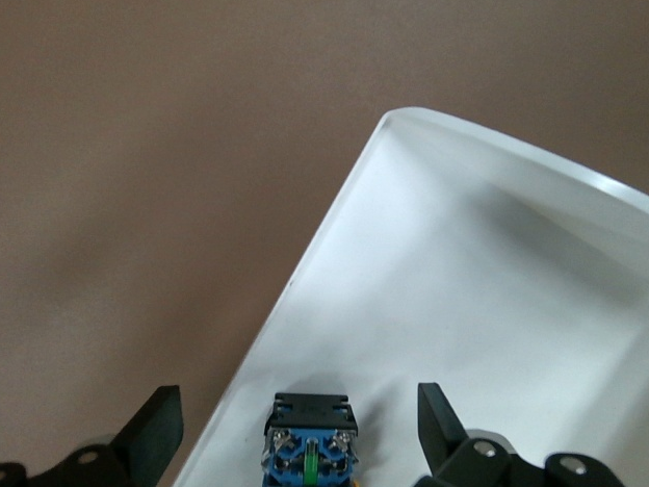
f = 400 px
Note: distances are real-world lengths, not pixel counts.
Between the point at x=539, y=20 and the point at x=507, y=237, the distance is 30.8cm.
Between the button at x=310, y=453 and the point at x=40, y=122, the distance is 37.3cm.
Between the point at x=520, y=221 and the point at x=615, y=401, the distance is 10.0cm.
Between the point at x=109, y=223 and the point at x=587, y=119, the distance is 45.9cm.
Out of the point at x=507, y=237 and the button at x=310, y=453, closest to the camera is the button at x=310, y=453.
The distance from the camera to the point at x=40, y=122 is 35.5cm.
